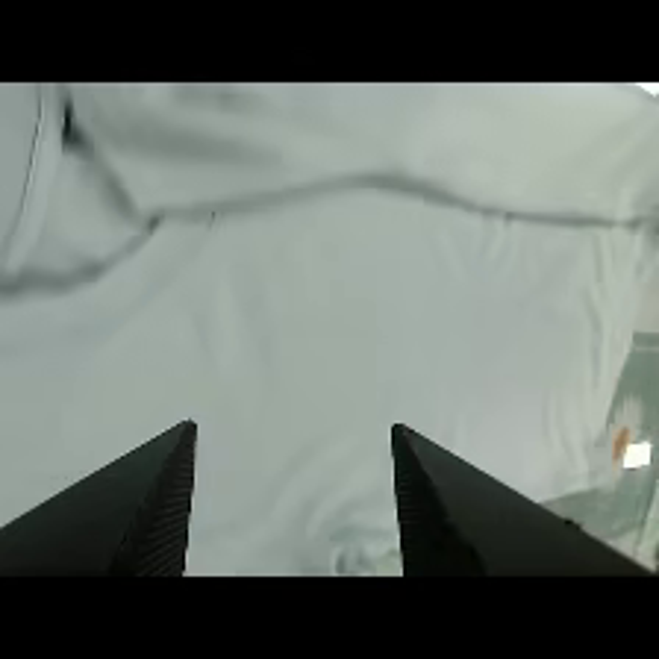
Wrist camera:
Depth of the surface at (19, 298) from the viewer? Answer: 26.9 cm
Depth of the surface at (60, 478) from the viewer? Answer: 29.6 cm
Depth of the surface at (354, 483) from the viewer? Answer: 44.9 cm
Depth of the surface at (336, 392) from the viewer? Answer: 41.6 cm
Depth of the surface at (304, 266) from the viewer? Answer: 37.4 cm
Depth of the surface at (242, 198) from the viewer? Answer: 33.6 cm
What's the camera depth reading for the surface at (313, 366)? Answer: 39.6 cm
Estimate the real-world distance between the surface at (354, 483) and the surface at (336, 392). Answer: 7.0 cm
